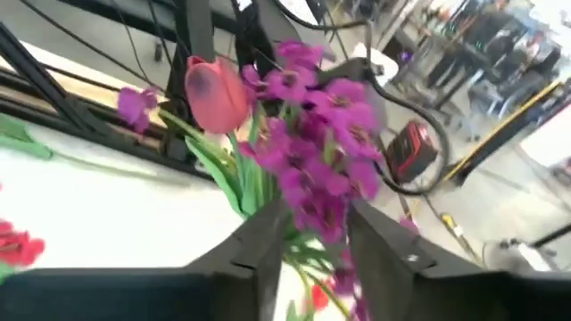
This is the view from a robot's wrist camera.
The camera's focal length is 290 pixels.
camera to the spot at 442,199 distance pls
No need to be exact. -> about 9 ft
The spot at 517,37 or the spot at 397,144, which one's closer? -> the spot at 397,144
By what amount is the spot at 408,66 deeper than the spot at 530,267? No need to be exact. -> about 5 ft
